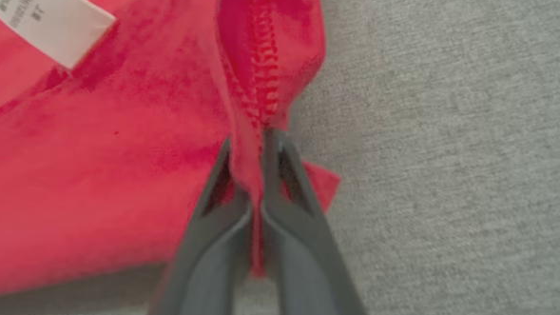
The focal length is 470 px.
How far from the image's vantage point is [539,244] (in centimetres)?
12.7

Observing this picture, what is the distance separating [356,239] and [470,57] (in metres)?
0.07

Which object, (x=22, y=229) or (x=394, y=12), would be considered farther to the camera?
(x=394, y=12)

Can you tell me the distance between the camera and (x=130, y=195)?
0.495 ft

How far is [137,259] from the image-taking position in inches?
5.58

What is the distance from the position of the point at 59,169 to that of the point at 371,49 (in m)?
0.12

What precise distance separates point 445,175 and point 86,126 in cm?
12.3

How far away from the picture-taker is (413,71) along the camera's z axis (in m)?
0.16

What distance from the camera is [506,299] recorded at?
0.402 ft

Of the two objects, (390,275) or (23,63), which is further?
(23,63)

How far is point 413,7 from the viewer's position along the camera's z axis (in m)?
0.18

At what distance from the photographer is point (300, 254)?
0.241 ft

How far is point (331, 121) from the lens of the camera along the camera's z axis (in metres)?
0.16

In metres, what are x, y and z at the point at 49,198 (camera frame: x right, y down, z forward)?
(-0.080, 0.014, 0.160)

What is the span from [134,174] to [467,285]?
10.3 centimetres

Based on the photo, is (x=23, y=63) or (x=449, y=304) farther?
(x=23, y=63)

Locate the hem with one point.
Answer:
(255, 50)

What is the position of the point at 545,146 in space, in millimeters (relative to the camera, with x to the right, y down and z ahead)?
(75, -4, 139)
